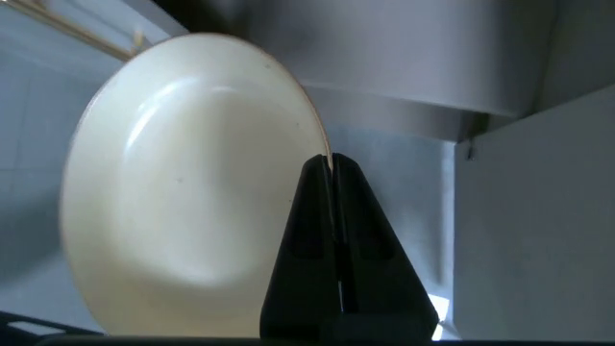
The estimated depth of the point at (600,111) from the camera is 0.26 m.
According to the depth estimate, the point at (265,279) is 0.17 m from the camera.
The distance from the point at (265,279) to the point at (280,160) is 0.06 m.
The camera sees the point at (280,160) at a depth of 0.16 m.
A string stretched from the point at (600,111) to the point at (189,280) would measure 0.34 m.
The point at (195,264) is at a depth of 0.18 m.
